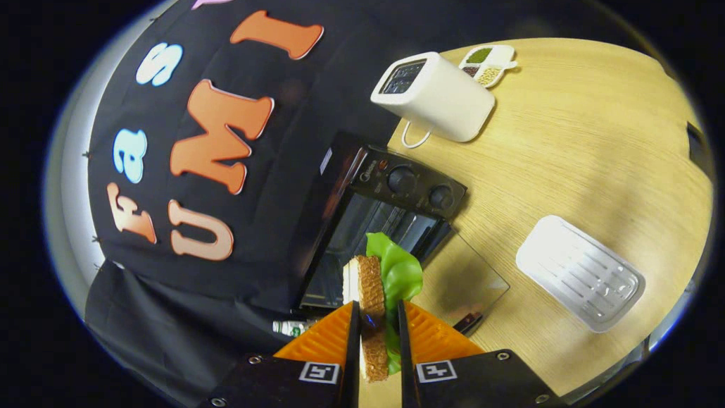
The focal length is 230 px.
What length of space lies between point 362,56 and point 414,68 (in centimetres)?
39.6

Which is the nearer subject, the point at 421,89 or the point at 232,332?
the point at 421,89

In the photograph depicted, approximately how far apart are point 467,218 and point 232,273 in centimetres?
94.9

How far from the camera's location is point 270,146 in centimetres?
65.6

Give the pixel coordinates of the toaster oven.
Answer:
(369,228)

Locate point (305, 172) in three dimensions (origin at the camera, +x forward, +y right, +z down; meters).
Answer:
(0.720, -0.185, -0.114)

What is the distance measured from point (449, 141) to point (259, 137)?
543mm

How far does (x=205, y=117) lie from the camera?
55.7 cm

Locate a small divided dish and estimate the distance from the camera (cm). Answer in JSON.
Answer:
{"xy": [488, 64], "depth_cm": 32.9}

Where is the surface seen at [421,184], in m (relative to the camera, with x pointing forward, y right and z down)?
(0.277, 0.072, -0.028)

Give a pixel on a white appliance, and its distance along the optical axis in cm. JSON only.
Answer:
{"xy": [436, 94], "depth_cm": 28.3}

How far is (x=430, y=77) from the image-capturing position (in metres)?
0.27

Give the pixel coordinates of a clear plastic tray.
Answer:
(580, 272)

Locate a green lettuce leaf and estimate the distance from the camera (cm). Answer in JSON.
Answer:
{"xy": [397, 270], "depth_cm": 14.0}

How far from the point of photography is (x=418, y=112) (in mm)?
308

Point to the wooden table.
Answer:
[587, 151]

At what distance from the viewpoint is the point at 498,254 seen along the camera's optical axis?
25.6 centimetres

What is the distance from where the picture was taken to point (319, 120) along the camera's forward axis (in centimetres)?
65.1

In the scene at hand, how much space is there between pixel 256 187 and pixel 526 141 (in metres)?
0.74

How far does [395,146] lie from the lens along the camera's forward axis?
643mm

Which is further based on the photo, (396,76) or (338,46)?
(338,46)

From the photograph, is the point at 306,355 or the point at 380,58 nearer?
the point at 306,355

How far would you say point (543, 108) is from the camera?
9.30 inches
